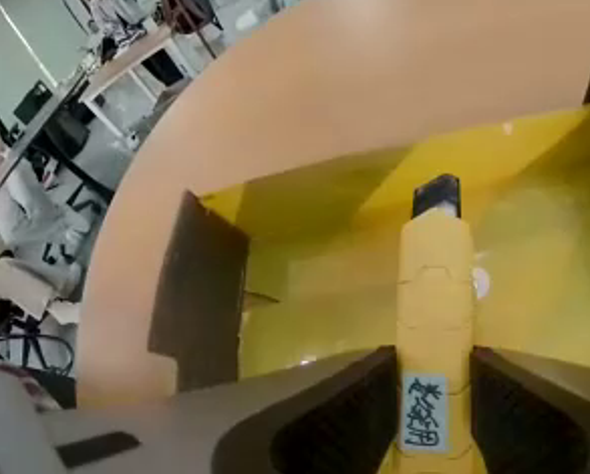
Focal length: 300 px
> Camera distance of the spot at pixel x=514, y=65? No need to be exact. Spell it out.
Twenty centimetres
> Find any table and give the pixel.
x=387, y=41
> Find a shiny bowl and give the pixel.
Not in frame
